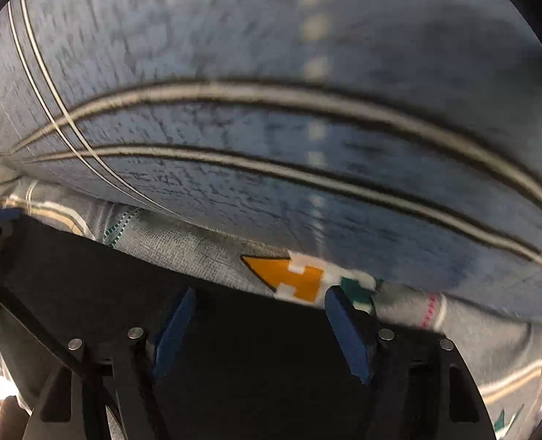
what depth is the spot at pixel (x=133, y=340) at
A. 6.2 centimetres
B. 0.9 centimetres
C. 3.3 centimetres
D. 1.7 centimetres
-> A. 6.2 centimetres
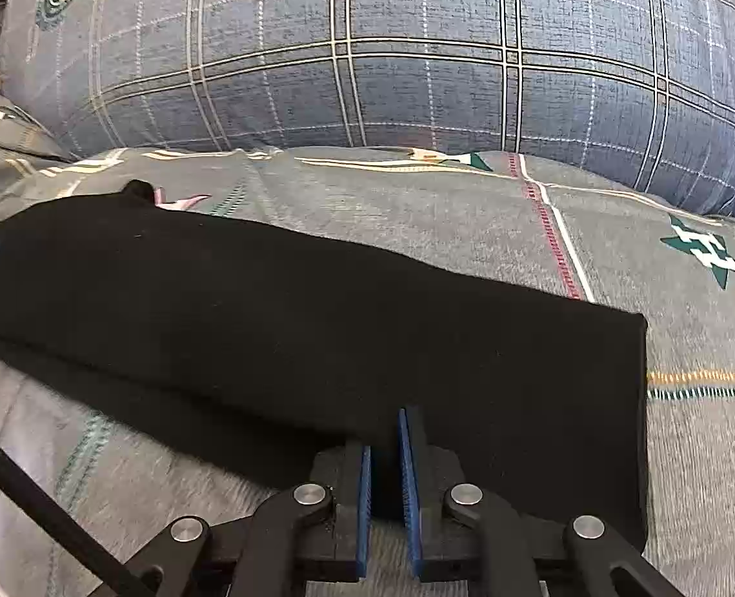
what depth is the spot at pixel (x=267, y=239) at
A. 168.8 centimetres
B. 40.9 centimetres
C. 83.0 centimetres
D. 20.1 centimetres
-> D. 20.1 centimetres
